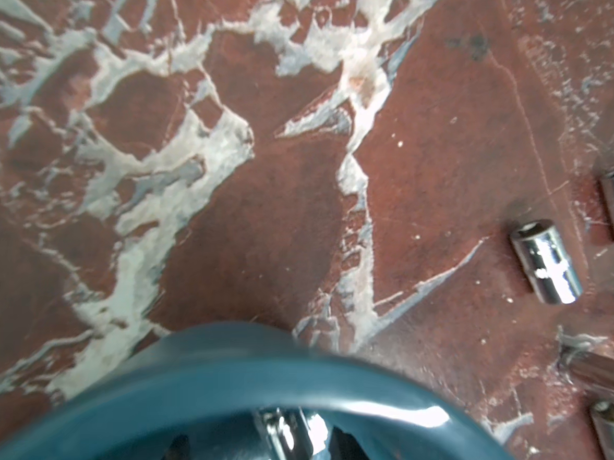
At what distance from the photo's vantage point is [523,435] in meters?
0.138

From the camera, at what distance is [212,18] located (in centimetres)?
10.2

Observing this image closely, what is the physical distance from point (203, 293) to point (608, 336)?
0.507 ft

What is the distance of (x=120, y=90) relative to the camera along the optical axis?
0.310 ft

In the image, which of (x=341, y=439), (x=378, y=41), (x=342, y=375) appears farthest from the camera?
(x=378, y=41)

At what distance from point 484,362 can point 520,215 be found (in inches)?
2.00

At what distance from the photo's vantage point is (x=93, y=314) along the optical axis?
9.2cm

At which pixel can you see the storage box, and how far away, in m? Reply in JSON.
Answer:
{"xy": [224, 372], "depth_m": 0.040}

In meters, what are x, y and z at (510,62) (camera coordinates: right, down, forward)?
(0.068, -0.053, 0.133)

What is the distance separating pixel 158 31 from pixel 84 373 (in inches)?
3.70

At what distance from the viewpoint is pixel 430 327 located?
12.5 cm

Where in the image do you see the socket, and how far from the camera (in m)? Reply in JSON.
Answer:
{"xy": [285, 440], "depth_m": 0.095}

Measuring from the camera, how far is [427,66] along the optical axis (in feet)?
0.404

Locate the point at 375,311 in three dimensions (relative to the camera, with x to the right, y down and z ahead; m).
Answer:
(0.022, 0.026, 0.119)

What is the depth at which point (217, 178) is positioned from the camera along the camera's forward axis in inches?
4.05

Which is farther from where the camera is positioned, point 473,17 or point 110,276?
point 473,17

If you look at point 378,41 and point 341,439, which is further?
point 378,41

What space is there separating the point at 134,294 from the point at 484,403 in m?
0.126

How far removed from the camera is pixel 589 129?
0.143 metres
